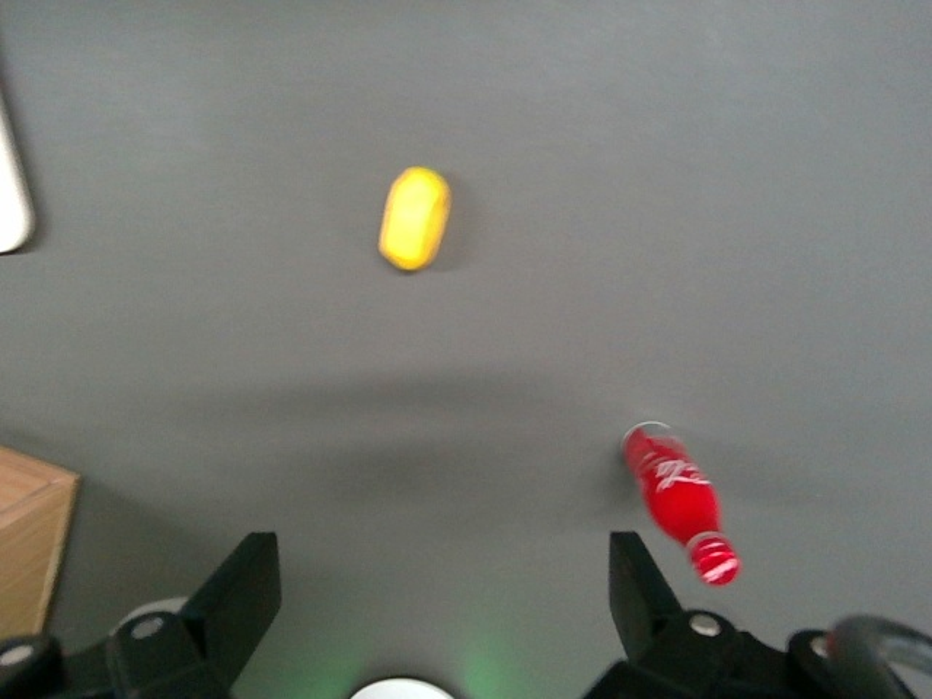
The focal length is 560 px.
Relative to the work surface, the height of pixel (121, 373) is 0.0 cm.
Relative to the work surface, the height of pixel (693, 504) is 13.8 cm.
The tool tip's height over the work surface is 36.0 cm.
